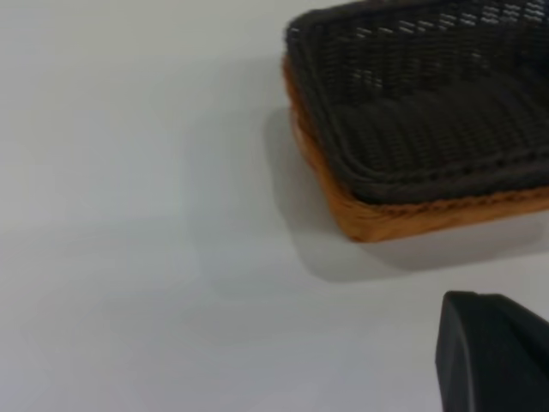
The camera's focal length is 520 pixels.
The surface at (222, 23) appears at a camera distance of 62.9 cm.
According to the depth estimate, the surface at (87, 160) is 50.2 cm from the camera.
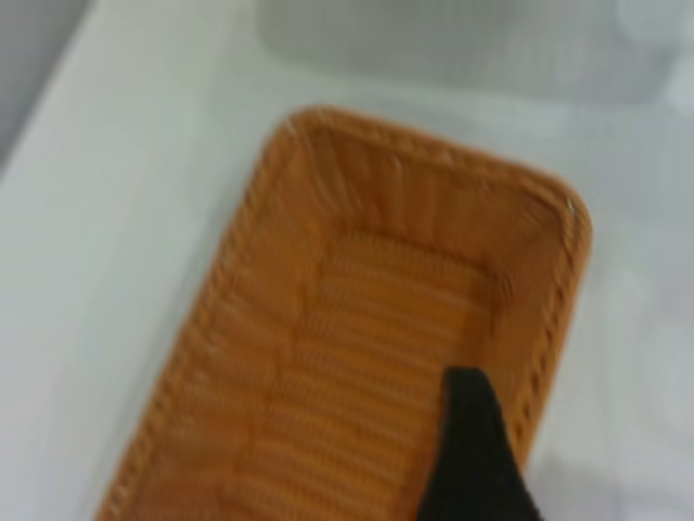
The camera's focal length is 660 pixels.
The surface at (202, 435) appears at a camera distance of 40.0 cm.
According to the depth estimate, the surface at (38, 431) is 48.1 cm from the camera.
